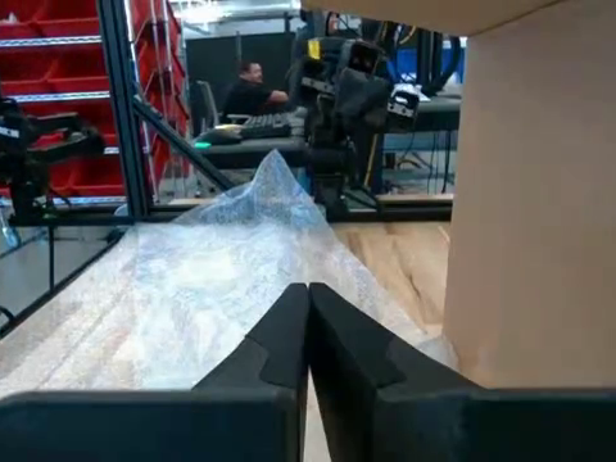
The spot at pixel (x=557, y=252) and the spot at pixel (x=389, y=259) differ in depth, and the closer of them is the spot at pixel (x=557, y=252).
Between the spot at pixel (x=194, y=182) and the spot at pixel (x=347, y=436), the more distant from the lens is the spot at pixel (x=194, y=182).
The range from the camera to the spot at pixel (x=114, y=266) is 0.57m.
